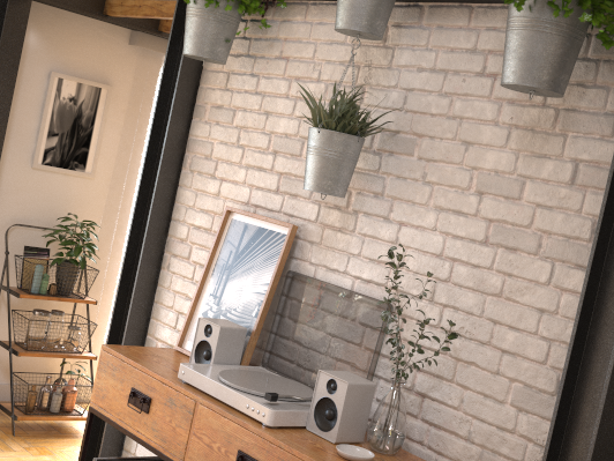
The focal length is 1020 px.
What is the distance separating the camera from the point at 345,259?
3473 mm

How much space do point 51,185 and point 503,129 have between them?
146 inches

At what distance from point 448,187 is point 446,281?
0.95 feet

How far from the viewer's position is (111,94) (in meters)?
6.21

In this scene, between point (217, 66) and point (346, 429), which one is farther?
point (217, 66)

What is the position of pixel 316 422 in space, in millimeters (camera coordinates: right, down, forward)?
(29, 579, 3092)

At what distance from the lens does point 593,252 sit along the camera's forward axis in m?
2.65

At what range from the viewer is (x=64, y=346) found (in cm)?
591

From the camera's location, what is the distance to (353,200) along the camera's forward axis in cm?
348

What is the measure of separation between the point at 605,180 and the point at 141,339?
2.24 metres

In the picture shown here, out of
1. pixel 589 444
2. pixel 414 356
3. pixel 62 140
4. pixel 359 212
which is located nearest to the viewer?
pixel 589 444

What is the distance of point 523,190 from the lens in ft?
9.72

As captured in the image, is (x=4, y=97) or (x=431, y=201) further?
(x=4, y=97)

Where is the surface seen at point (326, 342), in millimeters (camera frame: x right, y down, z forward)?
(64, 378, 3456)

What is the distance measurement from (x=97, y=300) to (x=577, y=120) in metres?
3.81

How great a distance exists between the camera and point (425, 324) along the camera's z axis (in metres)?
2.96

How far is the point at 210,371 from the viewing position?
338 centimetres

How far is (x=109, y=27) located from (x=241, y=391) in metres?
3.56

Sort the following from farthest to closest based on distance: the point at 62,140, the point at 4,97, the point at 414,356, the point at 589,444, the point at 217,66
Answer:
the point at 62,140 > the point at 4,97 > the point at 217,66 > the point at 414,356 > the point at 589,444

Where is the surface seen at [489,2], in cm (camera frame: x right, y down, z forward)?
(56, -69, 313)

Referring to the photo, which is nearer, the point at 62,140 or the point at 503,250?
the point at 503,250

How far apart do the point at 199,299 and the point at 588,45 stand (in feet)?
5.78

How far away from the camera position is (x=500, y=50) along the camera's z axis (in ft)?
10.1
